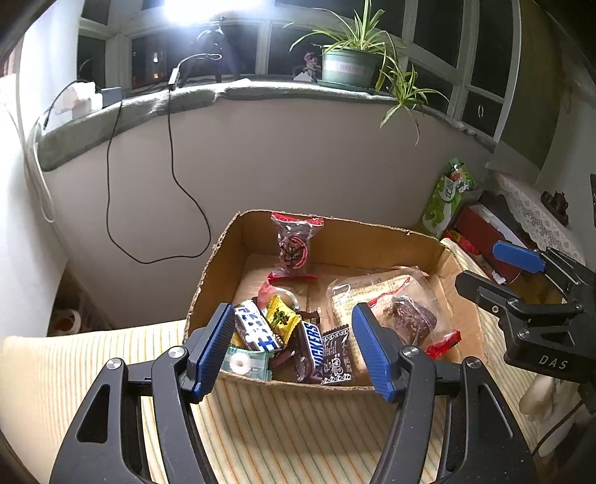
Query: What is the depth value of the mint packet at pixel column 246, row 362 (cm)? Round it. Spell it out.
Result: Sixteen centimetres.
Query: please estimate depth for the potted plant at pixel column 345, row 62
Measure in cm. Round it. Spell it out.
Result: Thirty-eight centimetres.
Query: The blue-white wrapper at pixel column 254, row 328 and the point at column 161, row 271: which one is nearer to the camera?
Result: The blue-white wrapper at pixel column 254, row 328.
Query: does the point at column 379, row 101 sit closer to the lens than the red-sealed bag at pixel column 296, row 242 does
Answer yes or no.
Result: No.
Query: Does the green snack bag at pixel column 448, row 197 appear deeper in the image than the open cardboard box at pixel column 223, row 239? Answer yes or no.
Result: Yes.
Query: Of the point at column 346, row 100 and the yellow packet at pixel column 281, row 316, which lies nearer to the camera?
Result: The yellow packet at pixel column 281, row 316.
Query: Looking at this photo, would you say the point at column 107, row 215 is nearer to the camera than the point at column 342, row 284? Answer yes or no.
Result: No.
